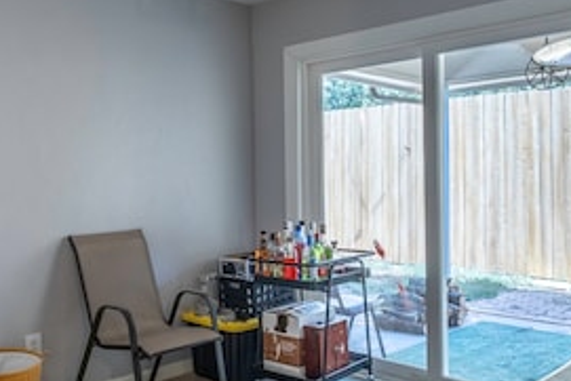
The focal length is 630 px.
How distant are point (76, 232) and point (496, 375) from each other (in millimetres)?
2327

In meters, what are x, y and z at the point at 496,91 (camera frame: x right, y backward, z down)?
(1.08, -3.50, -0.52)

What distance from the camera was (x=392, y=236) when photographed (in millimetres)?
3865

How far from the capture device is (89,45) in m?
3.35

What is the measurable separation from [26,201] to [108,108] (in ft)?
2.33

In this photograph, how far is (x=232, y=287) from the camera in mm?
3910

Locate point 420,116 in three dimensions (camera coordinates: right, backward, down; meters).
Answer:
(0.73, -3.69, -0.42)

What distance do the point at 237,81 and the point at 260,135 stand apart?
40 centimetres

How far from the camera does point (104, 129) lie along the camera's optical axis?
3424 millimetres

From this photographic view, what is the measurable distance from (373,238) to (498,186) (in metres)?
0.80

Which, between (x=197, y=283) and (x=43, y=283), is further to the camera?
(x=197, y=283)

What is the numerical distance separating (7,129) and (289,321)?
1805 mm

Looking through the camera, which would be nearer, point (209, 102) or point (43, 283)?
point (43, 283)

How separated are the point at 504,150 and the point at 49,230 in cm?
241

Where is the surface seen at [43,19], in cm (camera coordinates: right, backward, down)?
(-126, -314, -89)

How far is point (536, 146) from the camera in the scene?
338 centimetres

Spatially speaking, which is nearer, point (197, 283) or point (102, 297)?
point (102, 297)

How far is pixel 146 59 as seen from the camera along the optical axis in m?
3.65

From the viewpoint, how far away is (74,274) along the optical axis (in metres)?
3.30

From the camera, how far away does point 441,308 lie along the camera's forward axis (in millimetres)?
3618

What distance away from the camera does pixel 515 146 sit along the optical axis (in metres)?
3.44
